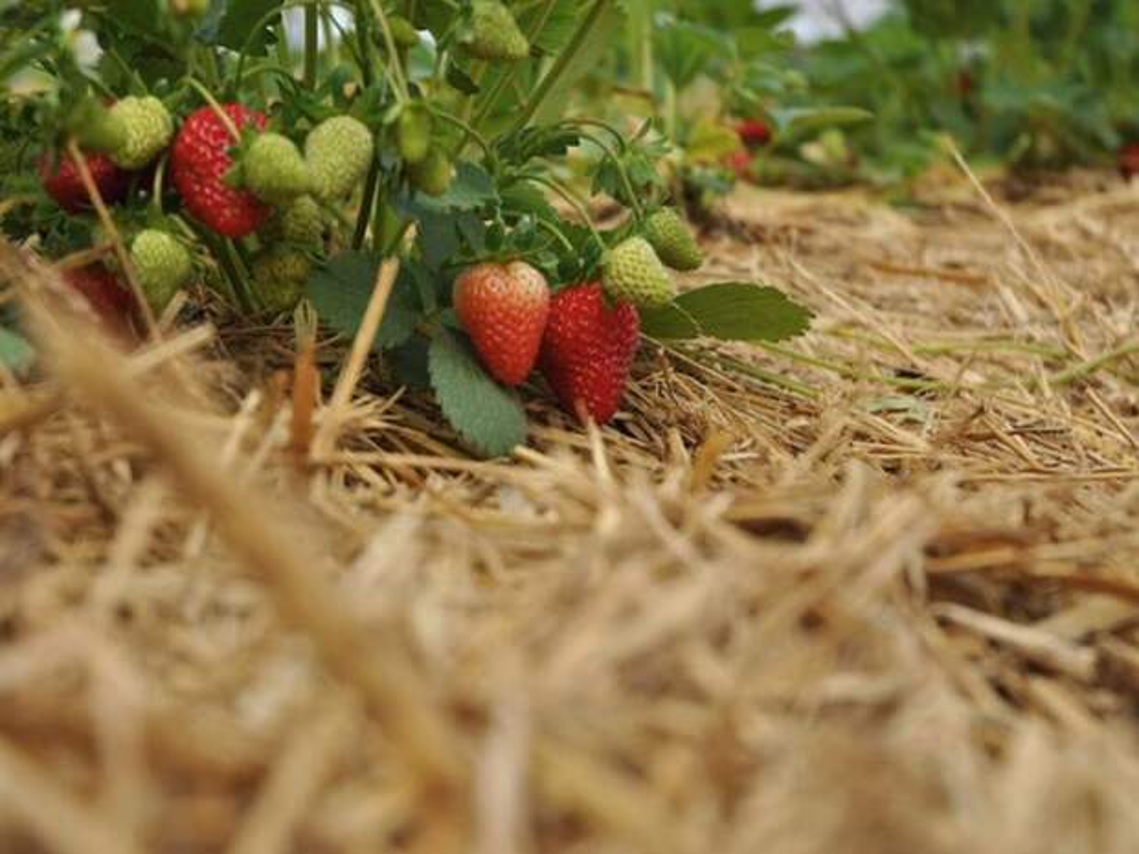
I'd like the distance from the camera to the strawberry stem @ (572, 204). 27.7 inches
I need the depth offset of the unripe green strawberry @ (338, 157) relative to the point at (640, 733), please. 5.9 inches
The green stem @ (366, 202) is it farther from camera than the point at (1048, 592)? Yes
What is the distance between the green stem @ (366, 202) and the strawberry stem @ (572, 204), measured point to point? 2.6 inches
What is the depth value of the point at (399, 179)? 25.3 inches
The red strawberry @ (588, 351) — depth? 26.2 inches
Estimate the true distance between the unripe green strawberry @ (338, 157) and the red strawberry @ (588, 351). 3.8 inches
